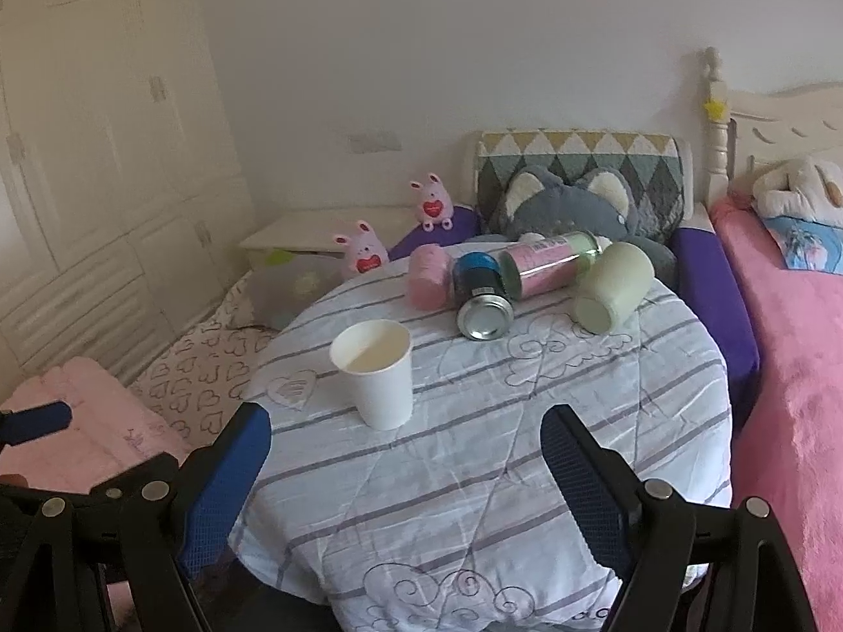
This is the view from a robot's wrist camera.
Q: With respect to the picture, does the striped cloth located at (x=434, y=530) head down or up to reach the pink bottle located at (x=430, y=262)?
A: up
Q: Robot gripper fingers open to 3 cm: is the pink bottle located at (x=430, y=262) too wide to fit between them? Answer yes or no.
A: Yes
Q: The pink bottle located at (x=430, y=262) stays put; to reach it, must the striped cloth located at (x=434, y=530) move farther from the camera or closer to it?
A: farther
